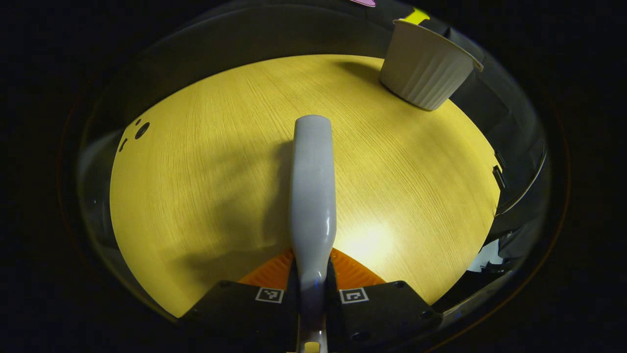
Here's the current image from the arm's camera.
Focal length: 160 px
[request] Please tell me the depth of the surface at 237,214 as seen from the camera. (Unit: cm)
[reply] ~14.9 cm
[request] depth of the surface at 224,125
(Unit: cm)
[reply] ~18.5 cm
[request] Please tell me the depth of the surface at 283,232 as seen from the camera. (Unit: cm)
[reply] ~14.8 cm
[request] Could you estimate how far the surface at 207,131 is from the camera (cm)?
[reply] ~18.0 cm
[request] What's the range from the camera to the surface at 183,216 (cm)?
[reply] ~13.7 cm
[request] how far is it the surface at 379,194 to the surface at 183,216
(Unit: cm)
[reply] ~24.0 cm
[request] Give me the direct distance from the surface at 253,147 to the surface at 283,232. (Unit: cm)
[reply] ~11.5 cm
